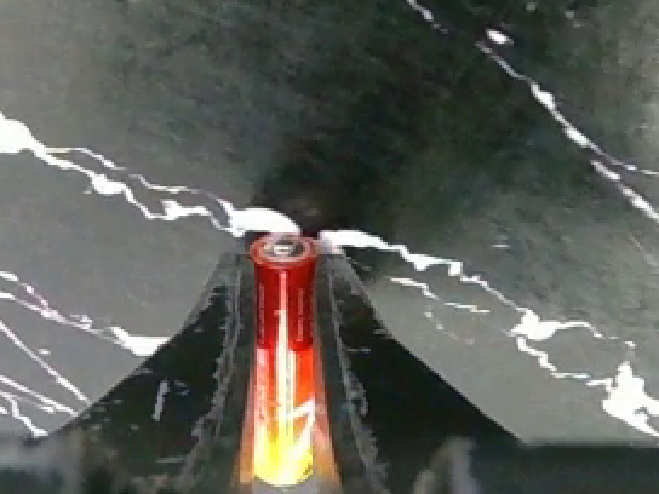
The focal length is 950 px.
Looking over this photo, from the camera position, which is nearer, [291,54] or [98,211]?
[291,54]

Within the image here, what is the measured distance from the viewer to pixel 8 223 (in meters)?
0.165

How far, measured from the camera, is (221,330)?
115 millimetres

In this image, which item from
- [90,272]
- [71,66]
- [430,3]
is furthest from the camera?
[90,272]

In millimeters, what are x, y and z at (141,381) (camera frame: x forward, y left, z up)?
(97, 19, -13)

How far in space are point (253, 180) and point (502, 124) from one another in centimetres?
3.9

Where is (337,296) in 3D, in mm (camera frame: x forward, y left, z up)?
(128, -1, -6)

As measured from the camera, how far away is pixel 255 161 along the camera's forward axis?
0.466ft

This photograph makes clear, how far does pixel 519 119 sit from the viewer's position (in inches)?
4.98

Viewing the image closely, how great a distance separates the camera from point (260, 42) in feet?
0.423

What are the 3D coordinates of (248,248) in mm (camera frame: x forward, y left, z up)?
(153, 13, 0)

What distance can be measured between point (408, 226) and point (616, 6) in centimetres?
4.5

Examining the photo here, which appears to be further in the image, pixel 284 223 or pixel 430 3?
pixel 284 223

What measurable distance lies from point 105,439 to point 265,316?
0.214 ft

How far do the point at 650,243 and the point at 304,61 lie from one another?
5.4 cm

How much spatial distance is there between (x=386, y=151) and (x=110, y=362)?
0.076 metres

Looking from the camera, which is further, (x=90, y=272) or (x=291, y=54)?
(x=90, y=272)

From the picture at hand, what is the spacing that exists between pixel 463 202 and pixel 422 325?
2.6 centimetres

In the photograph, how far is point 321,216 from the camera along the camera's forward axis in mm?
146

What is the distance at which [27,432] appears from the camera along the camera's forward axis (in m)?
0.203

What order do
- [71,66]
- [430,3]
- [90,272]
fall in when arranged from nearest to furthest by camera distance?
1. [430,3]
2. [71,66]
3. [90,272]

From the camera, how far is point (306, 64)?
129 millimetres

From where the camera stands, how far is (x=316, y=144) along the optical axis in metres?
0.137
